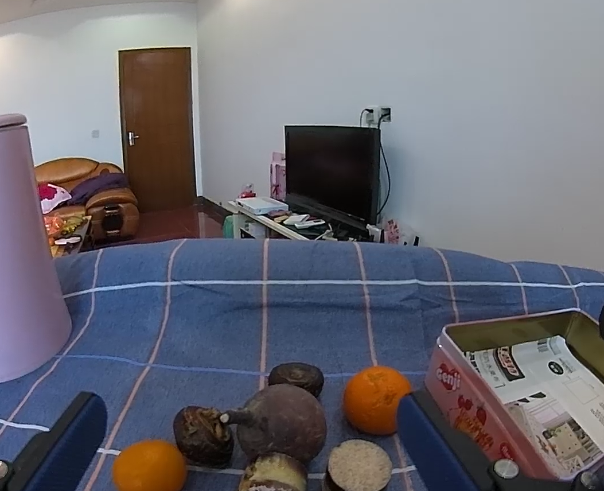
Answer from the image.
| farther target (pixel (421, 228), pixel (215, 35)) | Pixel (215, 35). |
| farther target (pixel (396, 197), pixel (382, 363)) | Pixel (396, 197). |
| farther target (pixel (499, 249), pixel (136, 160)) | Pixel (136, 160). |
